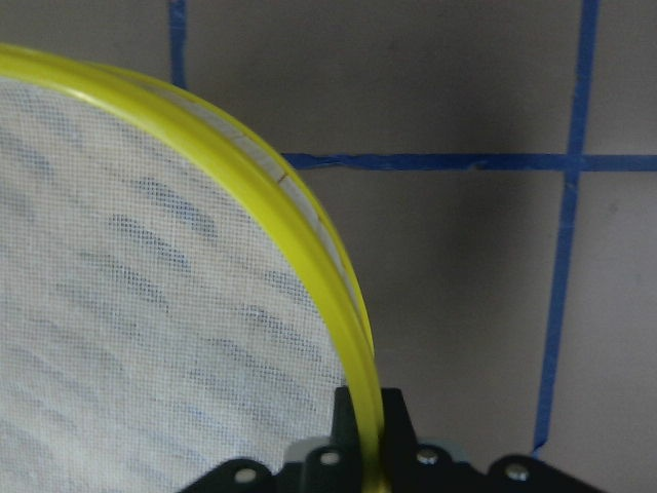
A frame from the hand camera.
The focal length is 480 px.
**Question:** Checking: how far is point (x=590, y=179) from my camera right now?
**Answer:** 291 millimeters.

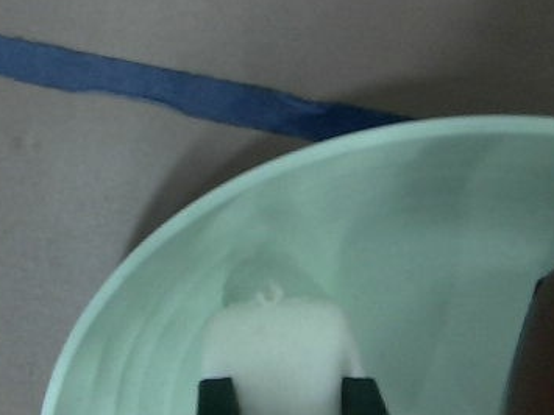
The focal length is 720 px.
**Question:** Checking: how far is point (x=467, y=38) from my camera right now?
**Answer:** 155 millimeters.

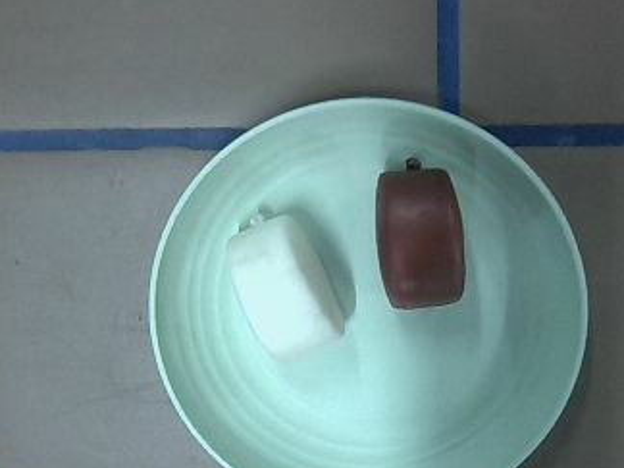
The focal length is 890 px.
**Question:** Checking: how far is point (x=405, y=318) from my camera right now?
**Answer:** 427 millimeters.

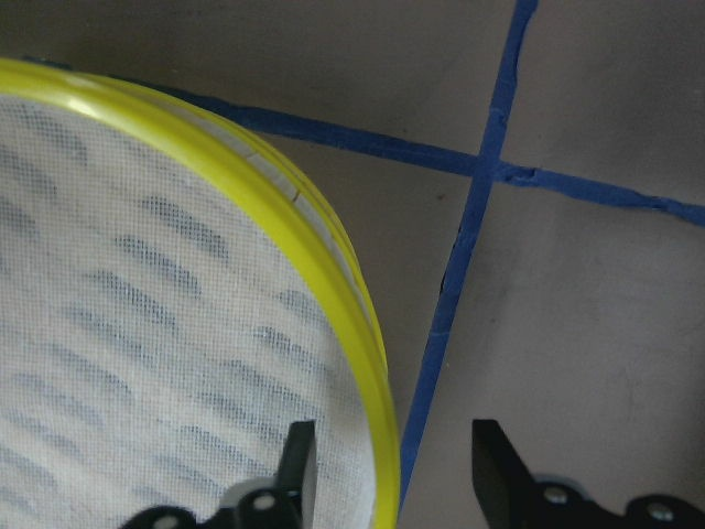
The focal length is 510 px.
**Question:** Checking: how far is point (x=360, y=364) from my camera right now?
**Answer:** 128 millimeters.

